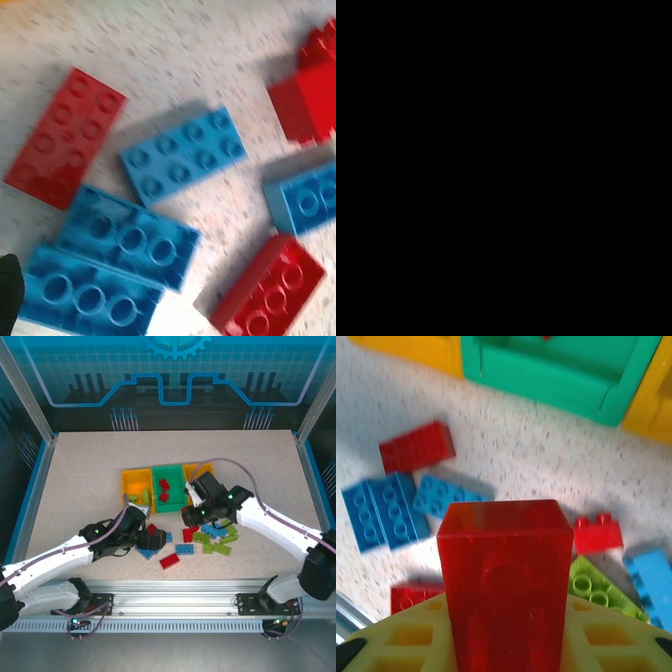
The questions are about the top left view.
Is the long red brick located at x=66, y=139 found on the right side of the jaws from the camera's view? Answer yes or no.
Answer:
No.
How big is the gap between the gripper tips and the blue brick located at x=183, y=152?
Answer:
From the end effector fingertips to the blue brick located at x=183, y=152 it is 10.1 cm.
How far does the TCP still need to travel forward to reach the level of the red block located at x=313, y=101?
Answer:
Looking down the gripper's axis, the fingertips are behind the red block located at x=313, y=101 by 12.8 cm.
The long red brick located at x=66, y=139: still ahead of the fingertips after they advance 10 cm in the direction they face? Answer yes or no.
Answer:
No.
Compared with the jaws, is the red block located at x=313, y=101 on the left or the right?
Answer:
In this image, the red block located at x=313, y=101 sits on the gripper's right.
